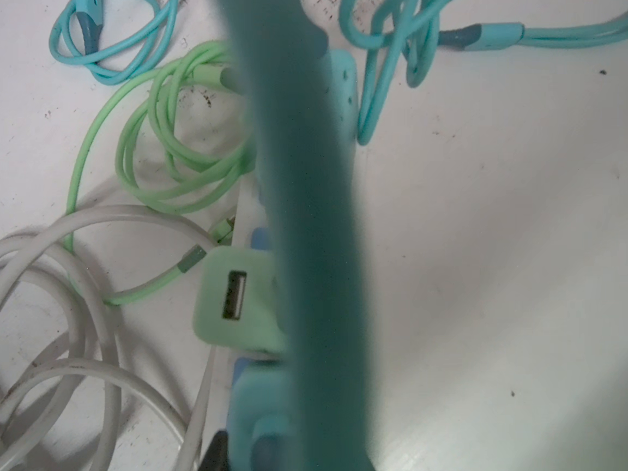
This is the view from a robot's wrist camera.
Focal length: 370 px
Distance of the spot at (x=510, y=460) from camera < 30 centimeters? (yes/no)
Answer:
yes
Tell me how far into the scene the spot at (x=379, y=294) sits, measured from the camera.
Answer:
The camera is 16.9 centimeters from the spot at (x=379, y=294).
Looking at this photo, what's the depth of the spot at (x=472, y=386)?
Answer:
16.3 centimeters, roughly.
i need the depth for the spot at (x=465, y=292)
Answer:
I'd estimate 16.8 centimeters.
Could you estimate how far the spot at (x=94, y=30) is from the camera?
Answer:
The depth is 19.1 centimeters.
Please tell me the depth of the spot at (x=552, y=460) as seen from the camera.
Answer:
15.8 centimeters, roughly.
